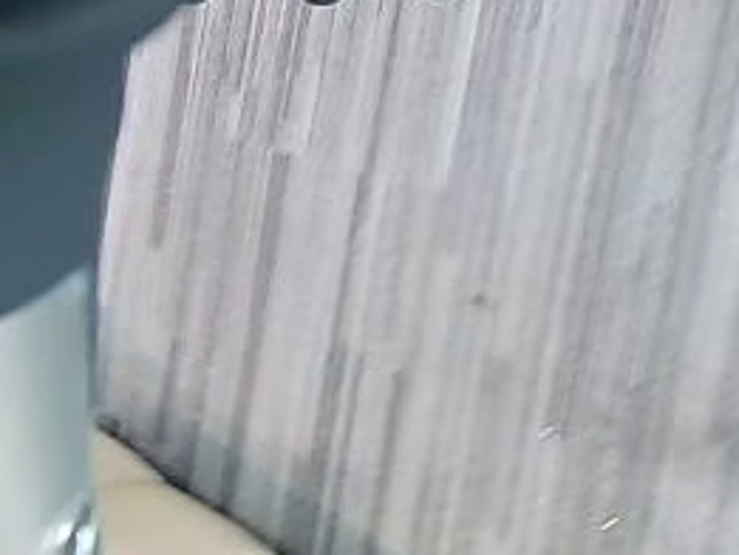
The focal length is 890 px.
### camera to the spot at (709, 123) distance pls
60.9 centimeters

